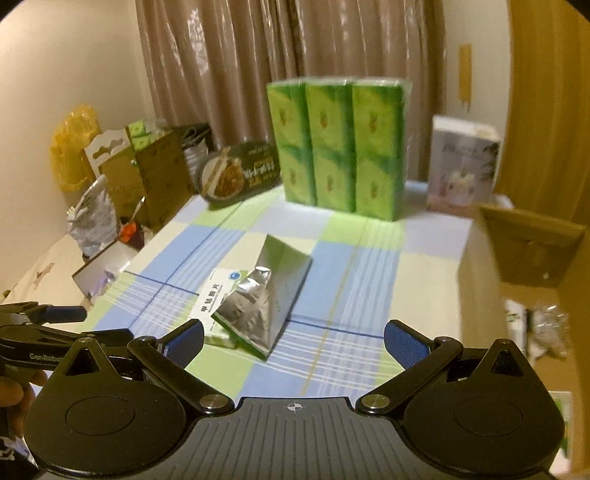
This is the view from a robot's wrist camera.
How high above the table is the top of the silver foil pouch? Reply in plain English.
It reaches 6.1 cm.
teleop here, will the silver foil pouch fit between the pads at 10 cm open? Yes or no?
yes
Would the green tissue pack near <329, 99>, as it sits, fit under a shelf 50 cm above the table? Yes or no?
yes
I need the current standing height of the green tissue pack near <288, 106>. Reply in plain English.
It stands 25.1 cm high.
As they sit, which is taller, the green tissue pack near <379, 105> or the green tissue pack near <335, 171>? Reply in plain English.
The green tissue pack near <379, 105> is taller.
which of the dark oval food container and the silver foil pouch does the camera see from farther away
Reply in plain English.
It's the dark oval food container.
